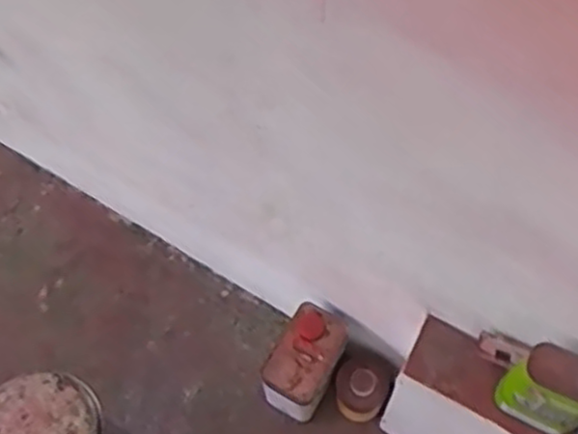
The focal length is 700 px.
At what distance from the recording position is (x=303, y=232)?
1.210 m

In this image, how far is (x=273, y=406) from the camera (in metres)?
1.492

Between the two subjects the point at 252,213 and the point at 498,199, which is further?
the point at 252,213

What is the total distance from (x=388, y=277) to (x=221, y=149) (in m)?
0.346

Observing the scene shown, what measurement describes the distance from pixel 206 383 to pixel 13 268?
24.12 inches

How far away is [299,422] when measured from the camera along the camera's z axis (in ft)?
4.972

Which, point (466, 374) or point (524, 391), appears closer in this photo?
point (524, 391)

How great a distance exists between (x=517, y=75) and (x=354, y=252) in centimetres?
56.3

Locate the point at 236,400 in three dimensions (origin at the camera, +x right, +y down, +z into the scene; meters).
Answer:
(-0.114, 0.404, 1.554)

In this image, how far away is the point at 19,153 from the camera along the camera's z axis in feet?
6.088

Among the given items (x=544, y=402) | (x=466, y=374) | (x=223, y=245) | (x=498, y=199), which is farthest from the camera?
(x=223, y=245)

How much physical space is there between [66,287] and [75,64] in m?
0.560

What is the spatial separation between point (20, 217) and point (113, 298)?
388mm

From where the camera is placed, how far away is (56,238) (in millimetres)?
1846

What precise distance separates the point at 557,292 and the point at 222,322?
906 mm

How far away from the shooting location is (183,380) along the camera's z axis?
160.4cm

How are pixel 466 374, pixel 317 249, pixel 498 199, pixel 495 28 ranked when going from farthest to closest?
pixel 317 249 → pixel 466 374 → pixel 498 199 → pixel 495 28

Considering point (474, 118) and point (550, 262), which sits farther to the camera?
point (550, 262)

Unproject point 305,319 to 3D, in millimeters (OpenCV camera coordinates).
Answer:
(31, 195, 1332)

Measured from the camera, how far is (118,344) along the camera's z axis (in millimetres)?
1656

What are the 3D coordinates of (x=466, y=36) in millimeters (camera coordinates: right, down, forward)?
(159, -162, 615)

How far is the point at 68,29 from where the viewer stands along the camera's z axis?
1318mm

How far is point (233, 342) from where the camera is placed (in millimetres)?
1623
